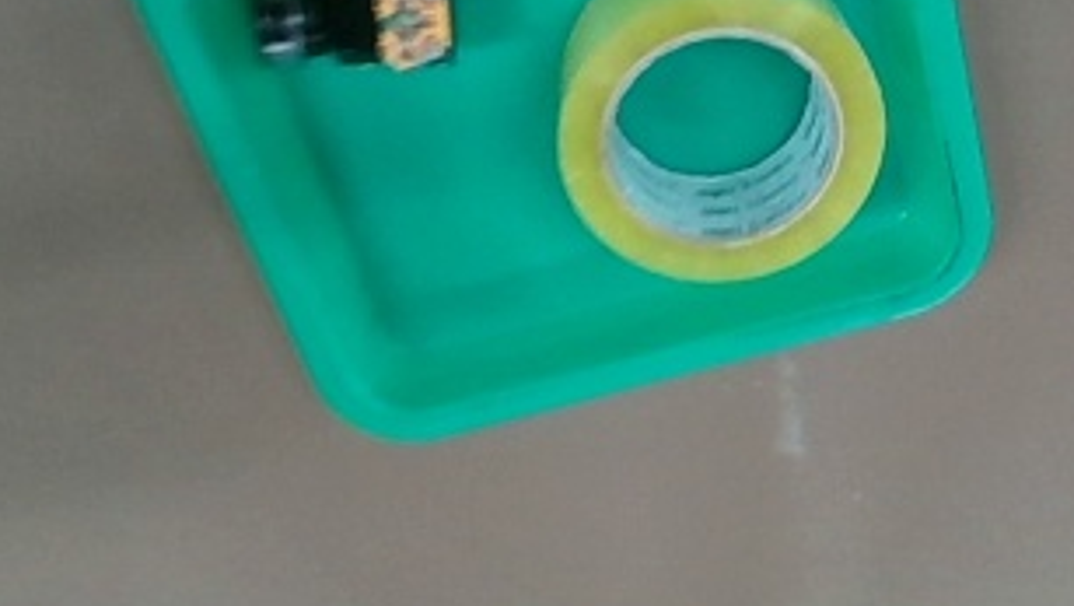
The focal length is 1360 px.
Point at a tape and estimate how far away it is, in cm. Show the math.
Position in the image: (746, 222)
Opposite edges: (561, 112), (883, 112)
Span in pixels = 883 − 561 = 322 px
Real span ≈ 10.9 cm
Depth = focal length × real span ÷ span in pixels = 1360 × 10.9 ÷ 322 = 46.0 cm
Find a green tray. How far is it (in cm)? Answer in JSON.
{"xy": [449, 299], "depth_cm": 54.2}
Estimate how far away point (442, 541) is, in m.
0.60
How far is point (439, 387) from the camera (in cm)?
53.8
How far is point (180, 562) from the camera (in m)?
0.60
